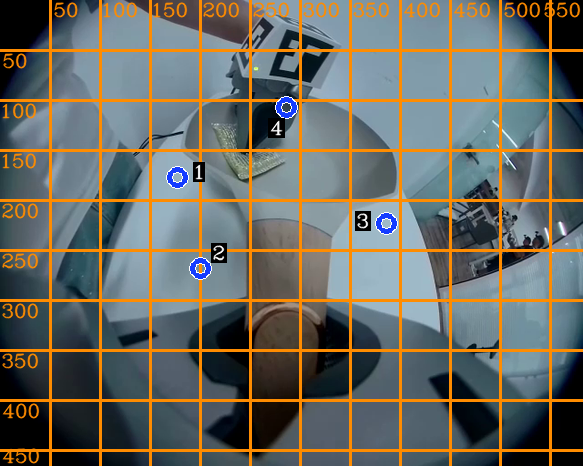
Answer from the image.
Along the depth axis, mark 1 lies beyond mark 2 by 4.9 centimetres.
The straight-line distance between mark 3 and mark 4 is 24.6 centimetres.
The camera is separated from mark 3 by 21.7 centimetres.
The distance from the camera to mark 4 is 15.6 centimetres.
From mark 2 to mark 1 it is 16.9 centimetres.
